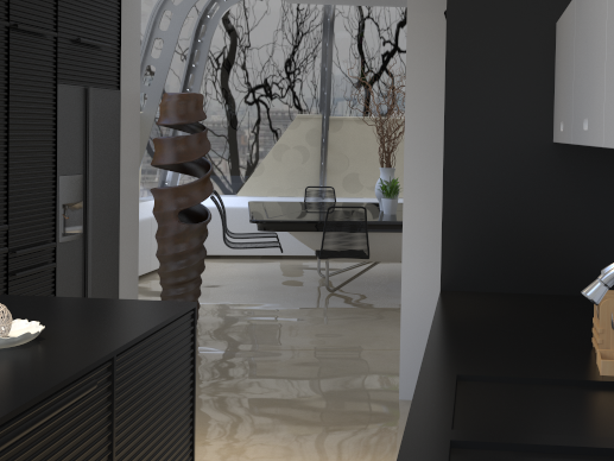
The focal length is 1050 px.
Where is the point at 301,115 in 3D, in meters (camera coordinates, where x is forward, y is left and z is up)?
(12.74, 0.07, 1.39)

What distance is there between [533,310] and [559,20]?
1.19 meters

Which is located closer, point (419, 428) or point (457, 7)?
point (419, 428)

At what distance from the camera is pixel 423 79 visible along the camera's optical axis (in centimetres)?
597

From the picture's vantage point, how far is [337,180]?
13.1 meters

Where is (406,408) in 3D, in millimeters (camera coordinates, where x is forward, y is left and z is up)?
(5969, -564, -998)

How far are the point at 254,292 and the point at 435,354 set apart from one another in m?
6.87

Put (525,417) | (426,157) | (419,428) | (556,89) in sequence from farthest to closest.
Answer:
1. (426,157)
2. (556,89)
3. (525,417)
4. (419,428)

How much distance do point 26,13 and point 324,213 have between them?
4.73 metres

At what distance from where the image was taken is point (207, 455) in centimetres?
509

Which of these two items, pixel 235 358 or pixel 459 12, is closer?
pixel 459 12

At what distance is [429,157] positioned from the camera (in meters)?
6.00

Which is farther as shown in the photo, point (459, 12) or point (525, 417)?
point (459, 12)

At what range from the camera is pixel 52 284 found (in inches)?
251

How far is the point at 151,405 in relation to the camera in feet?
12.3

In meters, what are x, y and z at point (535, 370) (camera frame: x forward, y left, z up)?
(3.10, -0.67, -0.41)

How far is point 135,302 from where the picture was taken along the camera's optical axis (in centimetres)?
424

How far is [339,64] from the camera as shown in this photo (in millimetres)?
12610

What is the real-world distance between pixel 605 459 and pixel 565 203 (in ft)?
7.66

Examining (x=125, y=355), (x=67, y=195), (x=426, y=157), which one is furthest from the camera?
(x=67, y=195)

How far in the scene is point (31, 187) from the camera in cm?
605

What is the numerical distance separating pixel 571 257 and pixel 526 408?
6.29 ft

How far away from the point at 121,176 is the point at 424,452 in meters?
5.42
